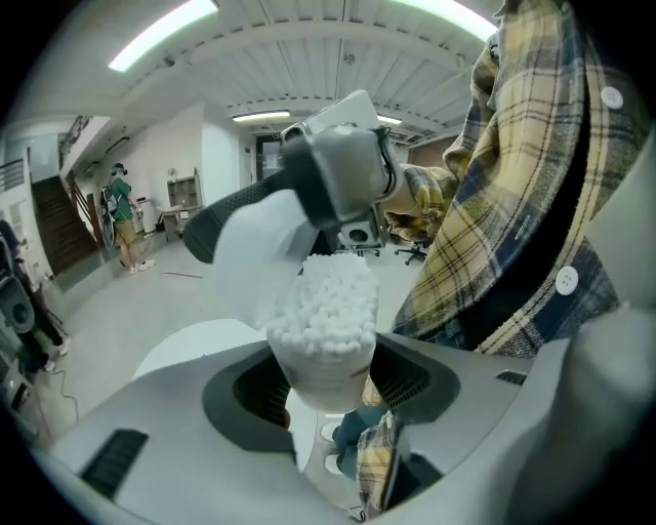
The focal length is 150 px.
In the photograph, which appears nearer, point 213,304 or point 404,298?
point 213,304

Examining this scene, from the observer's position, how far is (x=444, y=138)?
262.5 centimetres

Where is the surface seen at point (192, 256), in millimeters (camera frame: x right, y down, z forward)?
(-2216, -89, 2021)

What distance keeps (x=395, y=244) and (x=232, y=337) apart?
126.83 inches

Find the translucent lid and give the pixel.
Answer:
(256, 263)

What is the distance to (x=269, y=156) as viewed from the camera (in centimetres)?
427.8

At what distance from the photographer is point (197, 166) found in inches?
86.40

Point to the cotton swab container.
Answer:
(322, 355)

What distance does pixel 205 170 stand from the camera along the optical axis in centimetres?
233.2

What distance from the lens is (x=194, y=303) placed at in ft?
4.103

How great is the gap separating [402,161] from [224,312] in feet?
19.372

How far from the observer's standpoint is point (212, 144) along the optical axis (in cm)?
229.5

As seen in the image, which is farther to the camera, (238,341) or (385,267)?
(385,267)

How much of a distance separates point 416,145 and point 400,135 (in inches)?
22.28

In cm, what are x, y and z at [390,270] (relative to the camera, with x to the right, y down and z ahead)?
(87.7, 11.4, 216.0)

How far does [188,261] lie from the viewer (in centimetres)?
187.5

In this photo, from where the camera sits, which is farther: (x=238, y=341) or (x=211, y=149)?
(x=211, y=149)

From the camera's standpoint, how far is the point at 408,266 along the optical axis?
2298mm

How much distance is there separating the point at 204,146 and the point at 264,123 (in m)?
1.983
